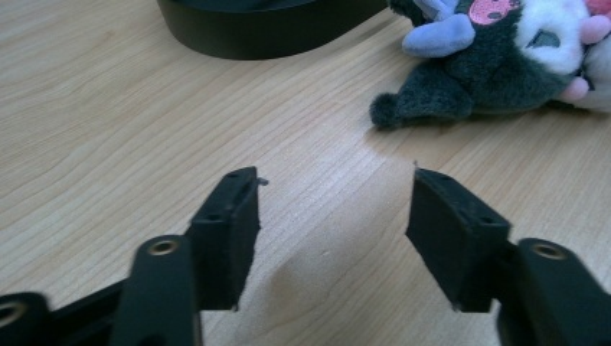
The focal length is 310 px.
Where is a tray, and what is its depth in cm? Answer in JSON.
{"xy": [274, 33], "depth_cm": 18.3}
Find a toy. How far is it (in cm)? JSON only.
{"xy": [497, 71], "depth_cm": 12.9}
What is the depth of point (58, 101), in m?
0.183
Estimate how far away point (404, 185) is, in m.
0.139
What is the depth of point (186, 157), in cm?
15.4
